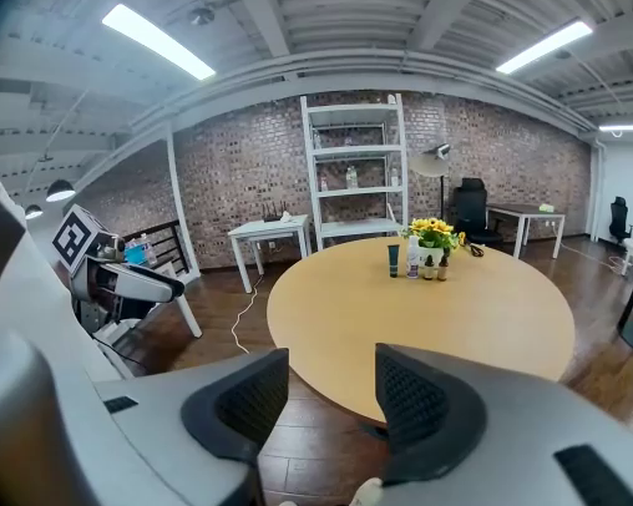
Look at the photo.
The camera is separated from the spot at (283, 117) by 2.24m.
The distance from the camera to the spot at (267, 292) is 2.22m.
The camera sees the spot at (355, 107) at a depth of 1.56m.
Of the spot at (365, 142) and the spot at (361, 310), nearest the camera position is the spot at (361, 310).
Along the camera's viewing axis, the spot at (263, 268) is 2.90m out.
